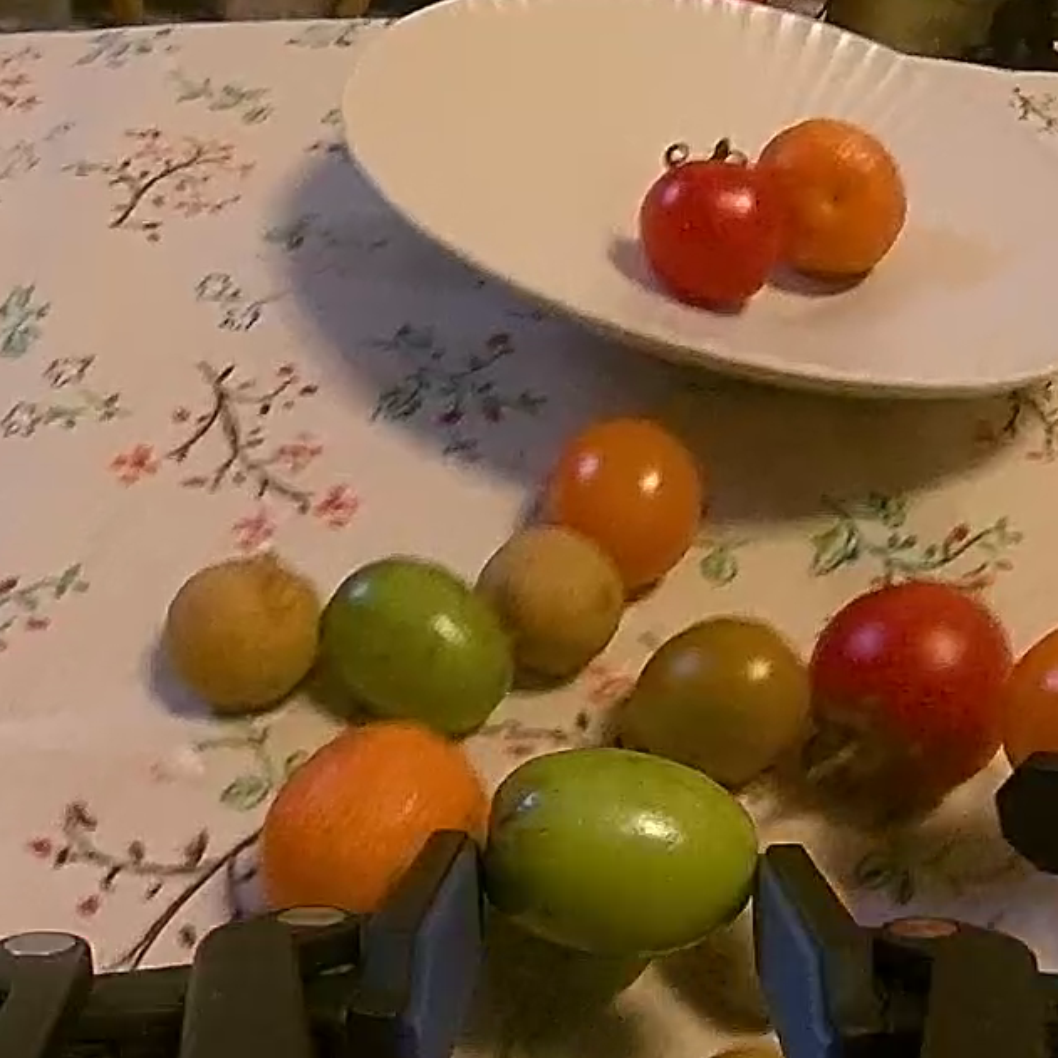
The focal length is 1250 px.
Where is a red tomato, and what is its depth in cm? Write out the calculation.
Location: (713, 232)
Edges: (646, 193), (776, 265)
Span in pixels = √((776 − 646)² + (265 − 193)²) = 149 px
Actual span ≈ 3.7 cm
Distance = focal length × actual span / span in pixels = 1250 × 3.7 / 149 = 31.0 cm
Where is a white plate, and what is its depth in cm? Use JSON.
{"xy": [487, 140], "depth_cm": 31.9}
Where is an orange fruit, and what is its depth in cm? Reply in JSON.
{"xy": [834, 198], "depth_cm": 30.9}
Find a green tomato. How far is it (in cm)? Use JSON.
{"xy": [621, 844], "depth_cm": 14.3}
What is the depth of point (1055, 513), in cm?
28.4
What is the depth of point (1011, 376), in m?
0.254
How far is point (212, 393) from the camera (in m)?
0.270
